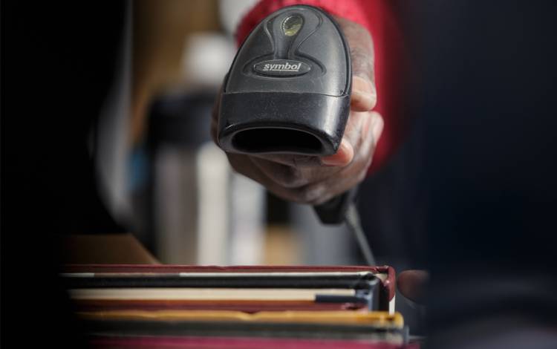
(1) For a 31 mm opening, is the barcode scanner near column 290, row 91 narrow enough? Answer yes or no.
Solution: no
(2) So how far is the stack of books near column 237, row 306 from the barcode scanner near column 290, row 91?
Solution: 121 mm
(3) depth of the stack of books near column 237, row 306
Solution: 537 mm
